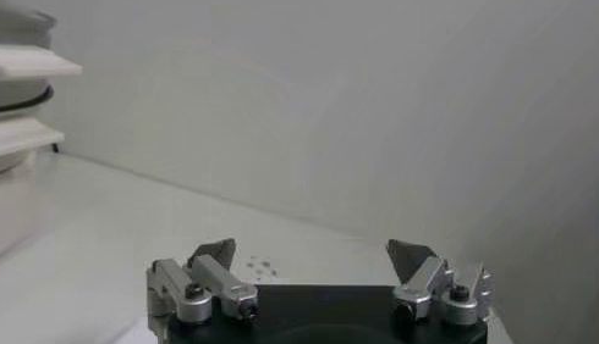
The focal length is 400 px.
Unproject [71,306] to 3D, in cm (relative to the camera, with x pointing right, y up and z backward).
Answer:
(-19.4, -11.4, -34.0)

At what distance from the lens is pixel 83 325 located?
1.067 ft

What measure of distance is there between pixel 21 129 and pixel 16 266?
0.451 feet

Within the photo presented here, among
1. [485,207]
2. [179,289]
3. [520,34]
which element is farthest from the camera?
[485,207]

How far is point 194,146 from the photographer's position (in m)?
0.614

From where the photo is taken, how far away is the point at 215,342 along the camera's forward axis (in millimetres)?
131

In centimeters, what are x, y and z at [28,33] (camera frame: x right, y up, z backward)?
(-22.1, 11.3, -31.5)

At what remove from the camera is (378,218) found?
0.608 meters

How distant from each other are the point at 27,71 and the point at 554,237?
656 millimetres

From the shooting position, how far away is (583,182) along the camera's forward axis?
0.552 m

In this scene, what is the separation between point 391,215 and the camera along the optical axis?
604mm

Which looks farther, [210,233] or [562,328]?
[562,328]

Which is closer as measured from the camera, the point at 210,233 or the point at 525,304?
the point at 210,233

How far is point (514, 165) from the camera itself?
1.831 feet

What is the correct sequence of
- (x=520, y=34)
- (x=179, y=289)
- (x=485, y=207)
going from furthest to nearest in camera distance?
(x=485, y=207), (x=520, y=34), (x=179, y=289)

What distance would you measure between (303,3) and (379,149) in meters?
0.231

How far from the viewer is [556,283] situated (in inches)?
23.54

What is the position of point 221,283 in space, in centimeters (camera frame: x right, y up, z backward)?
(-3.0, -4.3, -15.5)

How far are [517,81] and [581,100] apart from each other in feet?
0.280

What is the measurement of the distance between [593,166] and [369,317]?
547mm

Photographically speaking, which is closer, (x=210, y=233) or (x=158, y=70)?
(x=210, y=233)

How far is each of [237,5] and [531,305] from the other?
61.9cm

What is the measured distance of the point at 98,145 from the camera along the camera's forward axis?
63.4 cm
